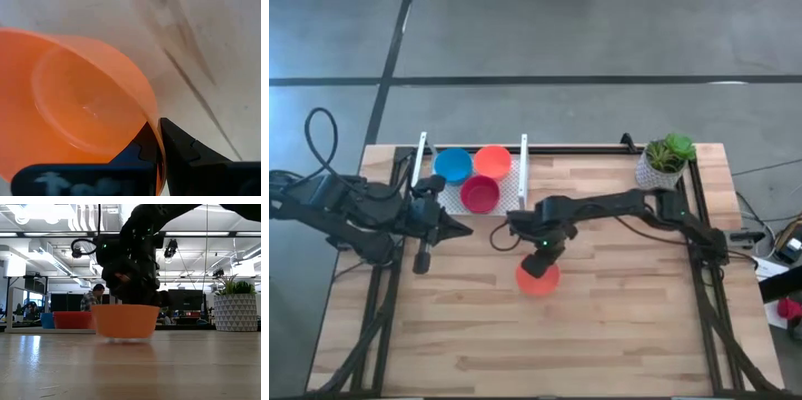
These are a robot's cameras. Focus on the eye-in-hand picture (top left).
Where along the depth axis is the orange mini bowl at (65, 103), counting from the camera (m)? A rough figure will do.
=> 0.14 m.
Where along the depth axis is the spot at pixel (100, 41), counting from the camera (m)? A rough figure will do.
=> 0.12 m.
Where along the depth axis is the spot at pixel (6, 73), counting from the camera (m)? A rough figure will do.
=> 0.12 m.
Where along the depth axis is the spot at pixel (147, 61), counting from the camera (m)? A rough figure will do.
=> 0.12 m.
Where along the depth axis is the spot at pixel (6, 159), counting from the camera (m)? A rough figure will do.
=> 0.13 m.
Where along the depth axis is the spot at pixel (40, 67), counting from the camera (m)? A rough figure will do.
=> 0.13 m.
